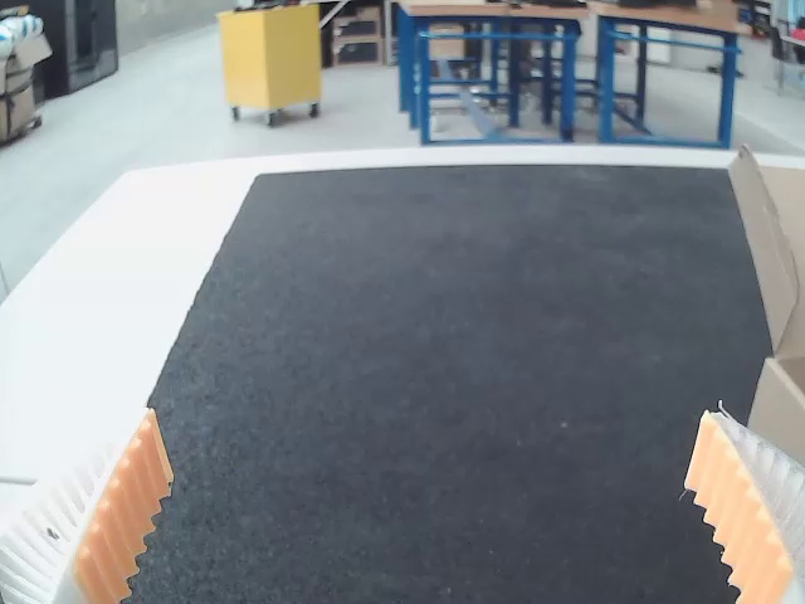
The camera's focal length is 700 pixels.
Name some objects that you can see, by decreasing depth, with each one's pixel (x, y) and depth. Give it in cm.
1. cardboard box: [349, 52], 684.5 cm
2. cardboard box: [350, 27], 665.6 cm
3. black cabinet: [81, 34], 603.9 cm
4. yellow cabinet on wheels: [272, 58], 462.9 cm
5. black mat: [487, 385], 48.2 cm
6. cardboard box: [771, 201], 31.0 cm

